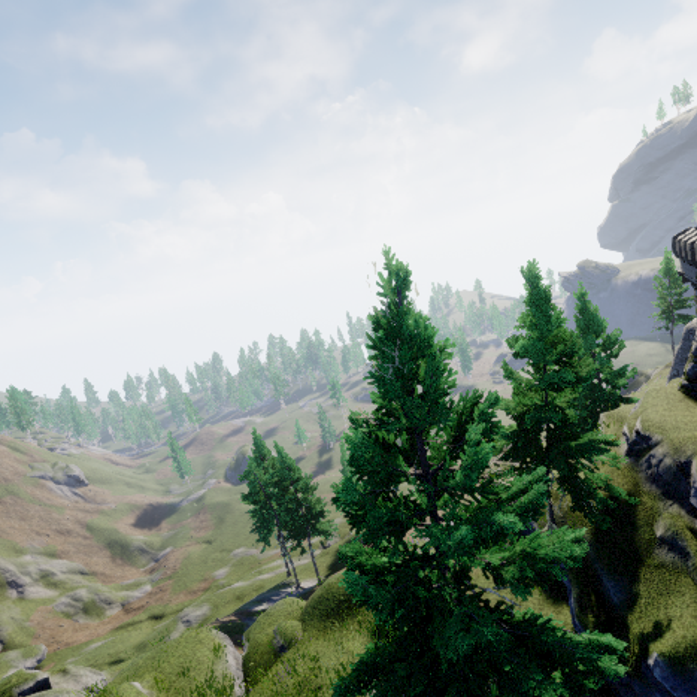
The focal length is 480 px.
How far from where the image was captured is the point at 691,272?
36320mm

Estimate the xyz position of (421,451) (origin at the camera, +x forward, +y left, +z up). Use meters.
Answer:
(8.58, -1.37, -1.91)

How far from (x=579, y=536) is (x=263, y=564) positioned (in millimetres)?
57751

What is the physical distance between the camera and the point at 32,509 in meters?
76.9

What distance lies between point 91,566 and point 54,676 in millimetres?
51286

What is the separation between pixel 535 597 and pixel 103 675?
24.7 meters

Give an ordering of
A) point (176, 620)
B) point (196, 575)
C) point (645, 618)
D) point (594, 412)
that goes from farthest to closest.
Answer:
point (196, 575) > point (176, 620) > point (594, 412) > point (645, 618)

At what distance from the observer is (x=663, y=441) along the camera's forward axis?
611 inches

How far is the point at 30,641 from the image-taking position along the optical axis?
5244cm

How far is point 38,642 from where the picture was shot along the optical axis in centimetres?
5242

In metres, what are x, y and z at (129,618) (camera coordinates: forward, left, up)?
(55.99, 25.85, -32.21)

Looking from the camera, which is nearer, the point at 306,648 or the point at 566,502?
the point at 566,502

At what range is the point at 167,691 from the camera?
51.9 feet

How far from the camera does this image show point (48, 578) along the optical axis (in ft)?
212

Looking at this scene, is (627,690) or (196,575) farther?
(196,575)

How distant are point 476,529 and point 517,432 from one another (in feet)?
29.0

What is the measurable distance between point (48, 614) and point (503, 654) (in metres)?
68.5

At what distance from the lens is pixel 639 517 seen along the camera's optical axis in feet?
48.2

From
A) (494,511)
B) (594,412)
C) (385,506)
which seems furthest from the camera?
(594,412)

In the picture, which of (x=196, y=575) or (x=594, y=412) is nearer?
(x=594, y=412)

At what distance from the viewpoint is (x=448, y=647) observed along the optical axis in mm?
6595

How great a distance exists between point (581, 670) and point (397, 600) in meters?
3.40

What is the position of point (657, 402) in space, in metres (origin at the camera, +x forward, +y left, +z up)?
(17.87, -12.02, -2.12)
